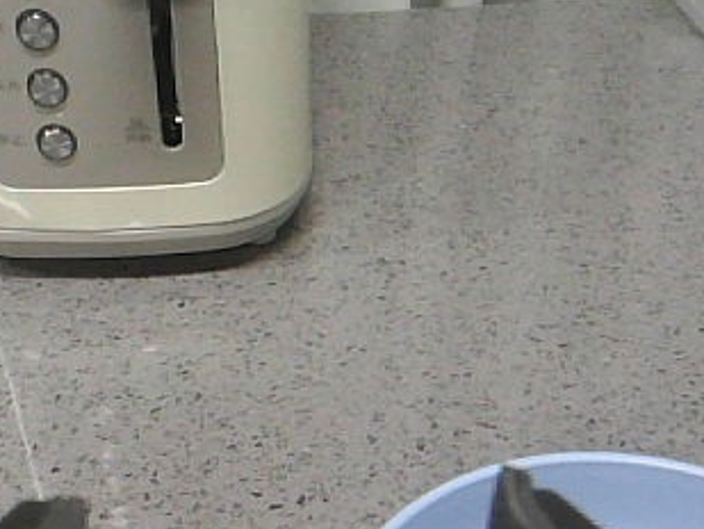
The spot at (673,377) — depth? [cm] Roughly is fine. Number only.
=> 38
How far are the spot at (176,194) and the spot at (17,7) from each other? [cm] Roughly is fine. Number only.
=> 8
between the spot at (677,112) and the spot at (274,489) which is further from camera
=> spot at (677,112)
What's the depth of the spot at (158,263) in this frame? [cm] Roughly is fine. Number only.
=> 44
Measure how far the spot at (677,112) and the spot at (187,149) are from each other. [cm] Roughly is fine. Number only.
=> 26
What's the z-distance of the spot at (187,149) from the camera? [cm] Roughly is fine. Number only.
=> 39
At what distance from the camera does the spot at (176,194) appear? [cm] Roughly is fine. Number only.
=> 40
Distance of the spot at (274,489) relative to the spot at (158,263)? [cm] Roughly is fine. Number only.
=> 13
